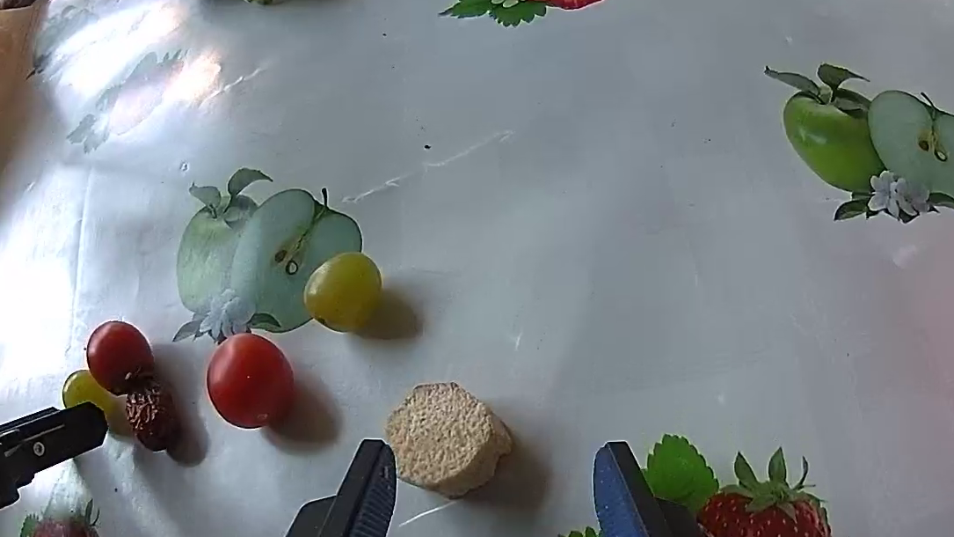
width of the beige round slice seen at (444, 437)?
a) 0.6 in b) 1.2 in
b) 1.2 in
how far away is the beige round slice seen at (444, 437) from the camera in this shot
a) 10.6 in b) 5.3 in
b) 5.3 in
